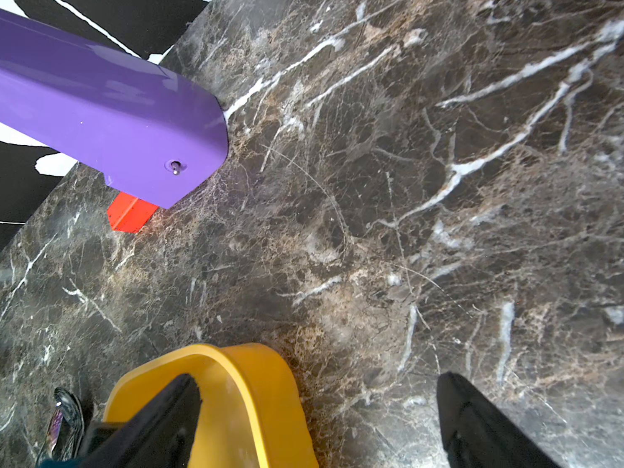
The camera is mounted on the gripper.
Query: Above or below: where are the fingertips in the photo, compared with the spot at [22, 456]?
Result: Above.
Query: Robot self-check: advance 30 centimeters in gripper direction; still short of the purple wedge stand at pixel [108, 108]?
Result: No.
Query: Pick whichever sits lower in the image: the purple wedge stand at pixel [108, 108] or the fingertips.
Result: The fingertips.
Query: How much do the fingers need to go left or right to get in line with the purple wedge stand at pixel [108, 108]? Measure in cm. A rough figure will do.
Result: Left 16 centimeters.
